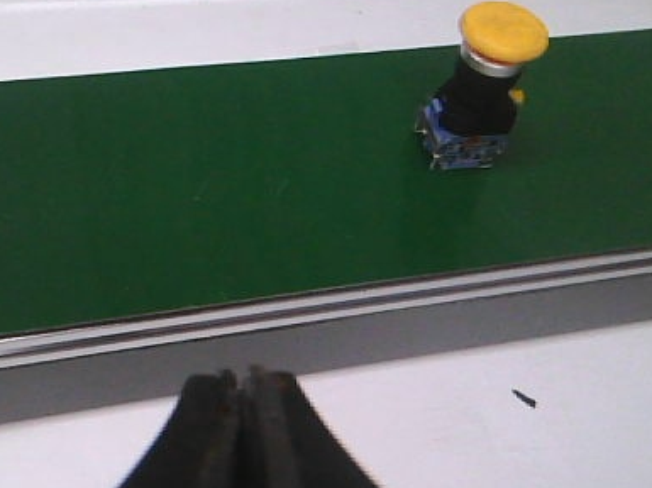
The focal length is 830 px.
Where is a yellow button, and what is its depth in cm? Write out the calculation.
Pixel: (502, 31)
Endpoints: (463, 33), (547, 33)
Size in the image = 547 - 463 = 84 px
Real size ≈ 3.5 cm
Depth = focal length * real size / size in the image = 830 * 3.5 / 84 = 34.6 cm
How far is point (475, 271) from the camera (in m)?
0.36
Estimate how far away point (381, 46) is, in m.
0.56
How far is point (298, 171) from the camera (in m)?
0.39
